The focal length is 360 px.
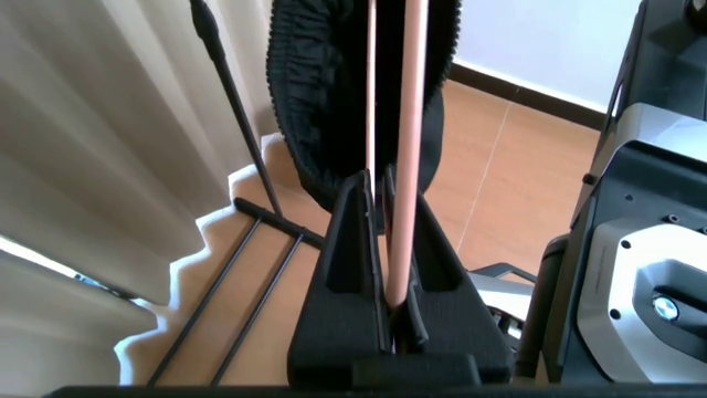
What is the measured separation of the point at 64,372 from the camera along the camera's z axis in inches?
32.92

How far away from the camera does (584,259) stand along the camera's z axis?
0.30m

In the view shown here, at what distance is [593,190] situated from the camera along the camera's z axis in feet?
1.11

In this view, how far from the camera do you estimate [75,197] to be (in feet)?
2.48

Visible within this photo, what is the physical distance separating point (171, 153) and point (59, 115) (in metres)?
0.32

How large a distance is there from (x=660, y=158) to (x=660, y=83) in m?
0.09

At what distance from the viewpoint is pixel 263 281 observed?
1.16 meters

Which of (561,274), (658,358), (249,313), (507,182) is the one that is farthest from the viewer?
(507,182)

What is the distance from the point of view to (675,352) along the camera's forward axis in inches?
9.48

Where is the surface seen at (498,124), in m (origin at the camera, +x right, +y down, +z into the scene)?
(0.602, -0.306, 1.479)

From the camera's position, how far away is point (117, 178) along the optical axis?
78.0cm

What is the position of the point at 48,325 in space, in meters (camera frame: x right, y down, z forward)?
(-0.688, 0.287, 0.808)

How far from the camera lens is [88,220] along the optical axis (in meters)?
0.80

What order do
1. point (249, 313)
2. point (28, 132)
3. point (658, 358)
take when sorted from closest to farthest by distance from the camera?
point (658, 358) → point (28, 132) → point (249, 313)

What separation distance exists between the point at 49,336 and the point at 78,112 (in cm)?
53.5

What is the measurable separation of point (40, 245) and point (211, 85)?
0.53 m

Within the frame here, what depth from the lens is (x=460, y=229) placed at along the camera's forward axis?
1253 millimetres

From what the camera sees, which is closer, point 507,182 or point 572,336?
point 572,336

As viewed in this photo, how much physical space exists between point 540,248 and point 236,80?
1.11m

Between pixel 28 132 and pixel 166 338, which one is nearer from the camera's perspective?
pixel 28 132

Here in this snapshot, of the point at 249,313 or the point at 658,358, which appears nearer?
the point at 658,358

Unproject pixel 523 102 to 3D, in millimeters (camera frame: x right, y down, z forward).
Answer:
(716, -405, 1506)

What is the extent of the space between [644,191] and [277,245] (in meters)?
1.04
